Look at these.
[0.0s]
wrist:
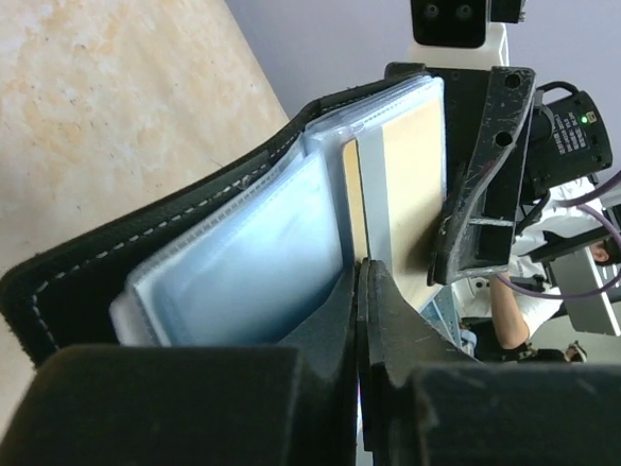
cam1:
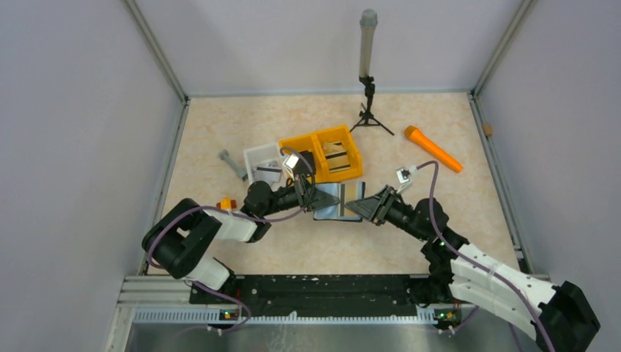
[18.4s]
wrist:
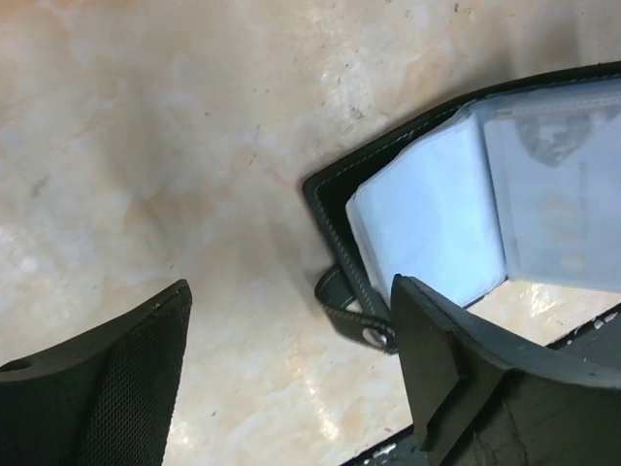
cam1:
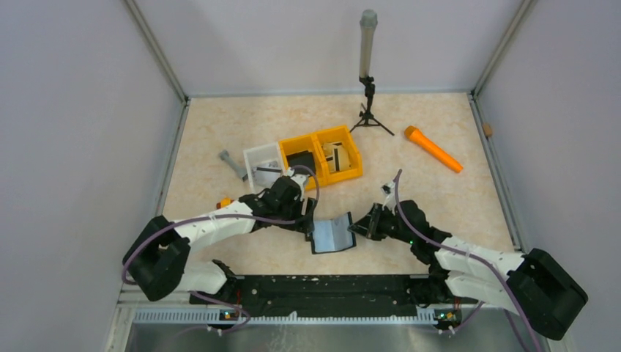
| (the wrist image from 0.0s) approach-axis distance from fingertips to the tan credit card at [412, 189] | 3.3 centimeters. |
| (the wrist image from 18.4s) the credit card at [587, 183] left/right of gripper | Right. |
